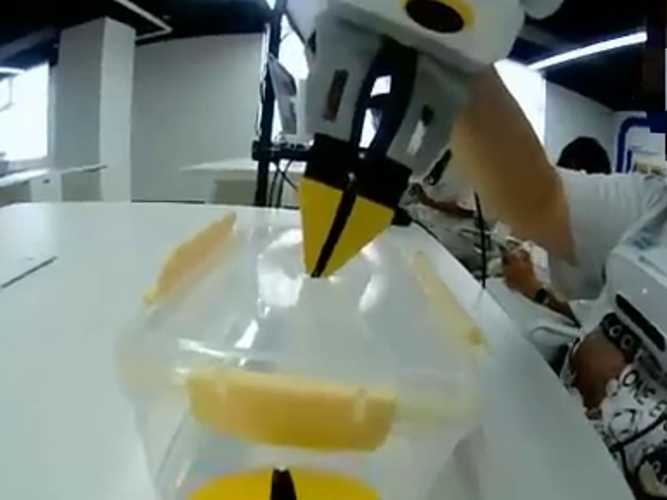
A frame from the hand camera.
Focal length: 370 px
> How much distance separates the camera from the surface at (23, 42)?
293 cm.
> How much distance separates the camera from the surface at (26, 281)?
31 cm.
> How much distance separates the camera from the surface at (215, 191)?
241 cm.
